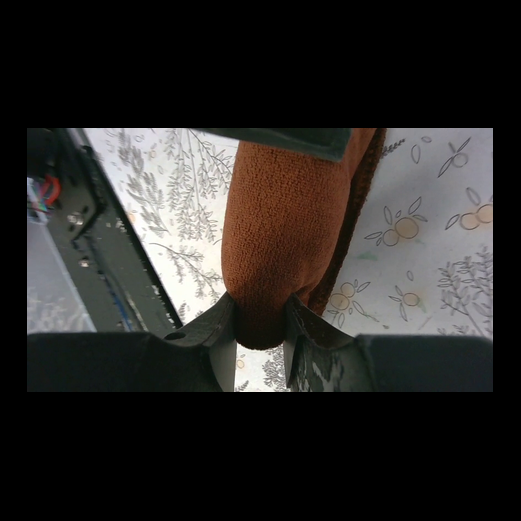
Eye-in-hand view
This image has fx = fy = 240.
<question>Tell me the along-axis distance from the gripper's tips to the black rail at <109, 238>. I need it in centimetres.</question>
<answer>roughly 9.8 cm</answer>
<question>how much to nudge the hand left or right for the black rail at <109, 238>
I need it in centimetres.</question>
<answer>left: 16.2 cm</answer>
